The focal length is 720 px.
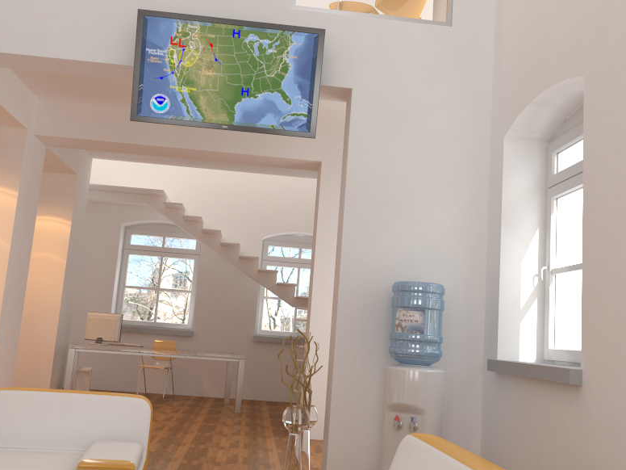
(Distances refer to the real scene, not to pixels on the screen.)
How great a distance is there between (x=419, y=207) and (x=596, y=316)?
6.67ft

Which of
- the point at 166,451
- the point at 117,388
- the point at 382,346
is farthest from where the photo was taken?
the point at 117,388

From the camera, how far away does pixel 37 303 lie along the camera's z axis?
9.48m

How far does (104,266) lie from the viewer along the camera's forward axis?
11.5 m

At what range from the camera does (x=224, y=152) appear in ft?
25.9

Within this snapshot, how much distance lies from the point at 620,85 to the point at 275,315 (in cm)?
1064

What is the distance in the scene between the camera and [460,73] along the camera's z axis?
18.5ft

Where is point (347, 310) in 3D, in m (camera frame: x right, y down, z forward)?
(0.25, 0.56, 5.32)

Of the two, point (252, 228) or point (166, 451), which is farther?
point (252, 228)

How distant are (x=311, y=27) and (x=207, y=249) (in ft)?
21.6

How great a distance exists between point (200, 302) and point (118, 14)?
6.70 metres

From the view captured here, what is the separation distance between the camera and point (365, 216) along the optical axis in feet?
17.8

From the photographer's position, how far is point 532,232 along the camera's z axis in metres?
5.21

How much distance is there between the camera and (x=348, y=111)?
572 cm

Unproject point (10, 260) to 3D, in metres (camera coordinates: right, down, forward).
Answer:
(-3.12, 0.26, 7.40)

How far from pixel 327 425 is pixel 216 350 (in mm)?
6414

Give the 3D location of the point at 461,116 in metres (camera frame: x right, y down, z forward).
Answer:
(1.17, -0.93, 5.60)

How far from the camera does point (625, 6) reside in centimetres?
358

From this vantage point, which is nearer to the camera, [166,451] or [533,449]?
[533,449]

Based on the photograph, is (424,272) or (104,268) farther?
(104,268)

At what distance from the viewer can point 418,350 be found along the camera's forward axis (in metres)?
4.89

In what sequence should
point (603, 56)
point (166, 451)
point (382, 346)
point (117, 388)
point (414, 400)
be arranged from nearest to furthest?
point (603, 56), point (414, 400), point (382, 346), point (166, 451), point (117, 388)

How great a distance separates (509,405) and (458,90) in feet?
7.99
